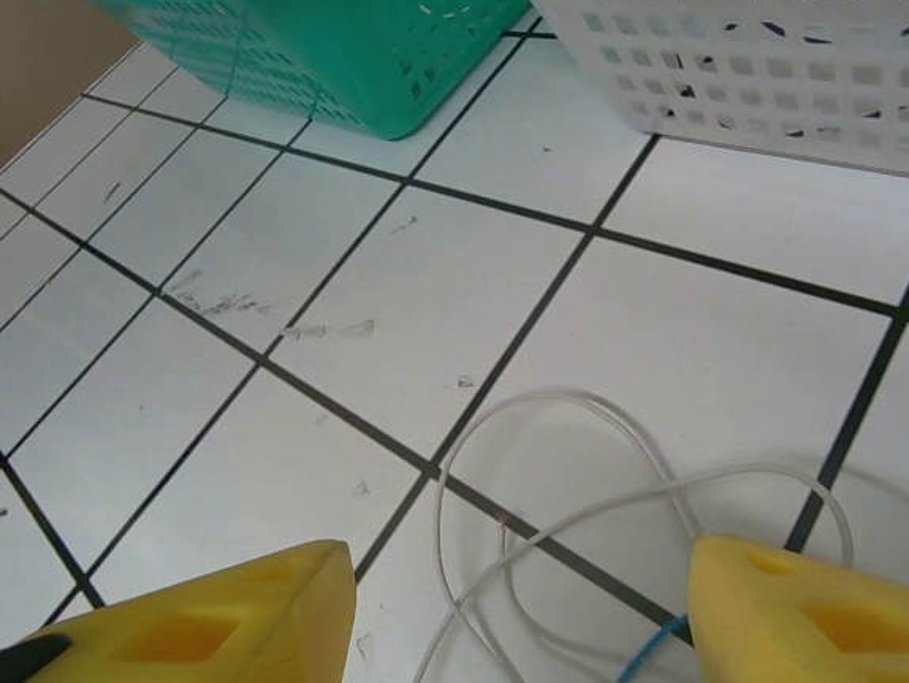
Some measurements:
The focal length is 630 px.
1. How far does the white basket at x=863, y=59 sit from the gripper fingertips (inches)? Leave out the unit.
5.5
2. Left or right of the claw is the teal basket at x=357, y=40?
left
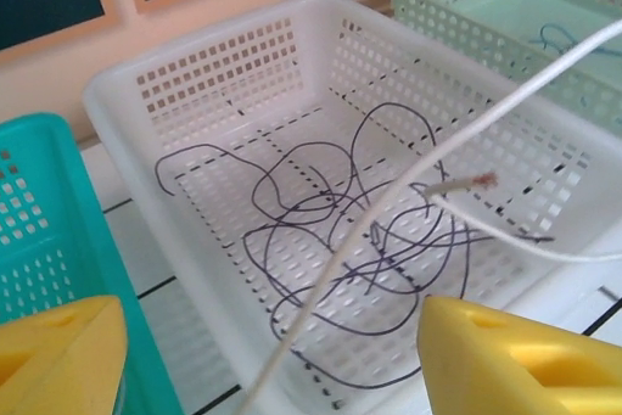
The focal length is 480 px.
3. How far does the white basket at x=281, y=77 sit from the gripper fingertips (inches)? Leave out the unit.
16.6
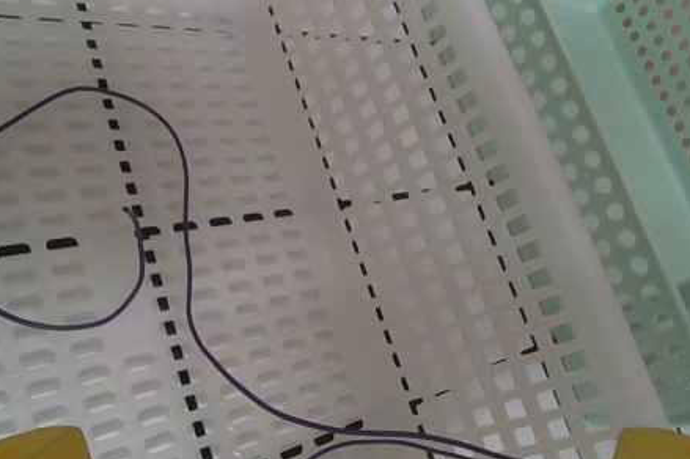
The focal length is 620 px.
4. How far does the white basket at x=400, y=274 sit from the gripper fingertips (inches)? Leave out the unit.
7.4
